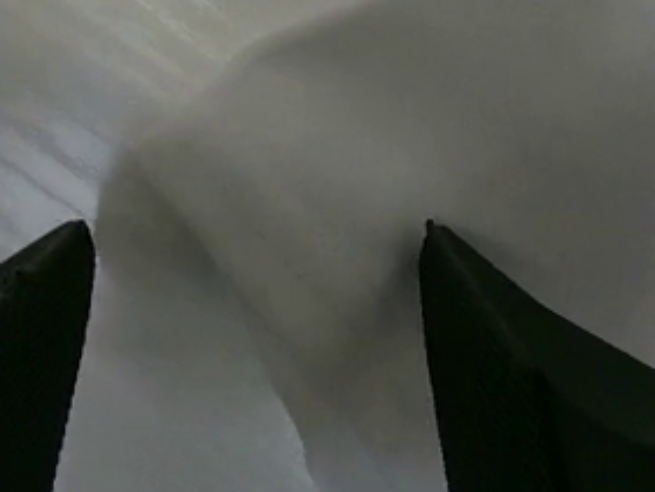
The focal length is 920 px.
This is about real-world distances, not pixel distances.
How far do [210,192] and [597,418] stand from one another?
8.8cm

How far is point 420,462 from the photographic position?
6.63 inches

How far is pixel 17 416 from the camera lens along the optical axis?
0.111 metres

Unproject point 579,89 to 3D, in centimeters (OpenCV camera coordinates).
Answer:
(3.9, -2.5, 14.3)

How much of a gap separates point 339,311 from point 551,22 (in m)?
0.059

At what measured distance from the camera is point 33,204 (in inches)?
6.05

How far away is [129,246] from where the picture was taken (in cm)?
15.6

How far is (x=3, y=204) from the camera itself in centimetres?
15.4

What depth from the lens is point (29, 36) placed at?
0.143 m

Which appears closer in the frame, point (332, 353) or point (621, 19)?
point (621, 19)

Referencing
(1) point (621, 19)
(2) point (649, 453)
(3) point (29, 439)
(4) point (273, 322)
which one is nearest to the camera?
(2) point (649, 453)

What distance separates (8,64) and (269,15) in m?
0.044

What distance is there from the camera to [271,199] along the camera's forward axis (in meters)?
0.152

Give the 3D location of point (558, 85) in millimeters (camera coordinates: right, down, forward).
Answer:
(36, -25, 143)

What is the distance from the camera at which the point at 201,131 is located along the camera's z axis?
0.485 feet

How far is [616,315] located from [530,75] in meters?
0.044

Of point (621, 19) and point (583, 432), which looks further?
point (621, 19)

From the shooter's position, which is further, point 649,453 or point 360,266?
point 360,266

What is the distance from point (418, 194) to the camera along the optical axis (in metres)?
0.150

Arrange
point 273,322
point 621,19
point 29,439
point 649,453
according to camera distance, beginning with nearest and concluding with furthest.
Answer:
point 649,453, point 29,439, point 621,19, point 273,322

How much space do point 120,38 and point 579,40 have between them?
0.237ft

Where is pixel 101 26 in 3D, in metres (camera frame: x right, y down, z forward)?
(-0.036, -0.035, 0.142)
